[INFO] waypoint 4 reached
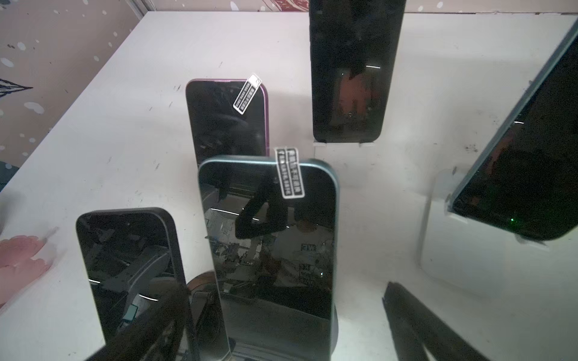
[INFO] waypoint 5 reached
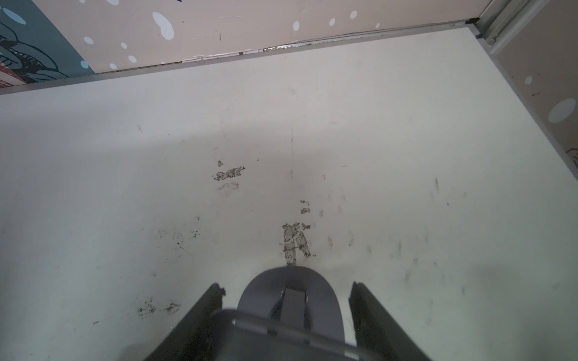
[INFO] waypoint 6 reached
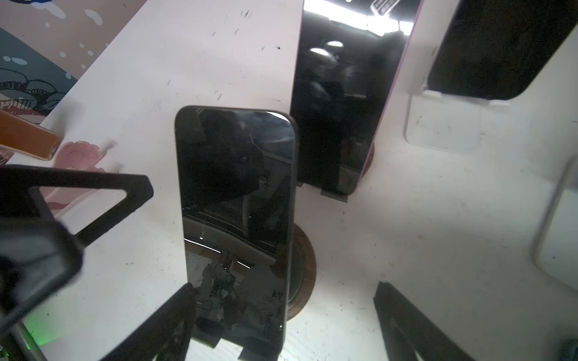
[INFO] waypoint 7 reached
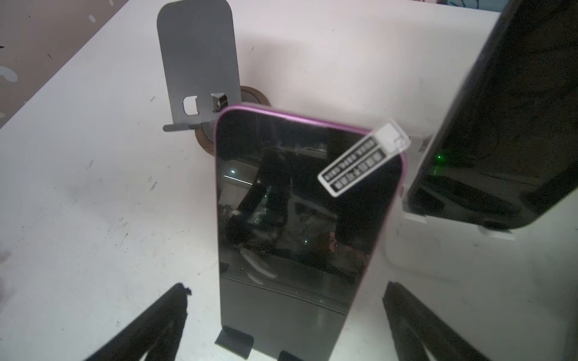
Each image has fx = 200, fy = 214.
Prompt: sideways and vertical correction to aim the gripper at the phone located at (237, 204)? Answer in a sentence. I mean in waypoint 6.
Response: Pointing the fingers straight at the phone located at (237, 204) calls for a shift of 0.029 m left and 0.025 m up.

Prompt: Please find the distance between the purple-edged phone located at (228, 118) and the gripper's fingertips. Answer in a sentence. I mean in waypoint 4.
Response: The straight-line distance between the gripper tips and the purple-edged phone located at (228, 118) is 0.132 m.

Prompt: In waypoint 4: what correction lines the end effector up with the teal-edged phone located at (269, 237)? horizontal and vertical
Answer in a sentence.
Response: Pointing the fingers straight at the teal-edged phone located at (269, 237) calls for a shift of 0.010 m left and 0.014 m up.

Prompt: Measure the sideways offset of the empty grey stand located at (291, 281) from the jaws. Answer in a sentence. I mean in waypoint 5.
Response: Compared with the fingertips, the empty grey stand located at (291, 281) sits off to the side by 0.002 m right.

